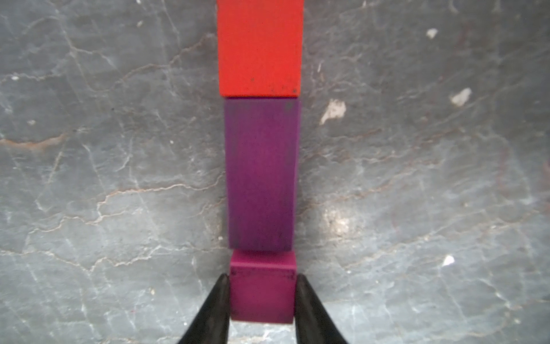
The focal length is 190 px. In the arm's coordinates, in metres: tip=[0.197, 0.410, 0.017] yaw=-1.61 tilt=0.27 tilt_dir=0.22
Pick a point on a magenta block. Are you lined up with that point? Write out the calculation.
Magenta block: pixel (262, 273)
Going straight down, the gripper lands at: (268, 282)
Gap right in the picture ≈ -0.002 m
Gap up in the picture ≈ 0.014 m
Picture right, in the arm's axes = (cos(yaw), sin(yaw)) = (cos(-1.61), sin(-1.61)) = (-0.039, -0.999)
Picture up, in the arm's axes = (-sin(yaw), cos(yaw)) = (0.999, -0.039)
Move = gap right · picture right + gap up · picture up = -0.002 · (-0.039, -0.999) + 0.014 · (0.999, -0.039) = (0.014, 0.001) m
Goal = tip + move = (0.197, 0.410) + (0.014, 0.001) = (0.211, 0.411) m
Length of the move = √(0.014² + 0.001²) = 0.014 m
Lined up (within 0.02 m)? 0.014 < 0.02, so yes
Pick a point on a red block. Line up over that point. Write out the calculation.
Red block: pixel (260, 26)
Going straight down, the gripper lands at: (268, 282)
Gap right in the picture ≈ -0.002 m
Gap up in the picture ≈ 0.100 m
Picture right, in the arm's axes = (cos(yaw), sin(yaw)) = (cos(-1.61), sin(-1.61)) = (-0.039, -0.999)
Picture up, in the arm's axes = (-sin(yaw), cos(yaw)) = (0.999, -0.039)
Move = gap right · picture right + gap up · picture up = -0.002 · (-0.039, -0.999) + 0.100 · (0.999, -0.039) = (0.100, -0.002) m
Goal = tip + move = (0.197, 0.410) + (0.100, -0.002) = (0.297, 0.408) m
Length of the move = √(0.100² + (-0.002)²) = 0.100 m
Lined up before the move (within 0.02 m)? 0.100 ≥ 0.02, so no
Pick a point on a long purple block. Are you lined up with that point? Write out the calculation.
Long purple block: pixel (262, 122)
Going straight down, the gripper lands at: (268, 282)
Gap right in the picture ≈ -0.002 m
Gap up in the picture ≈ 0.071 m
Picture right, in the arm's axes = (cos(yaw), sin(yaw)) = (cos(-1.61), sin(-1.61)) = (-0.039, -0.999)
Picture up, in the arm's axes = (-sin(yaw), cos(yaw)) = (0.999, -0.039)
Move = gap right · picture right + gap up · picture up = -0.002 · (-0.039, -0.999) + 0.071 · (0.999, -0.039) = (0.071, -0.001) m
Goal = tip + move = (0.197, 0.410) + (0.071, -0.001) = (0.268, 0.409) m
Length of the move = √(0.071² + (-0.001)²) = 0.071 m
Lined up (within 0.02 m)? 0.071 ≥ 0.02, so no
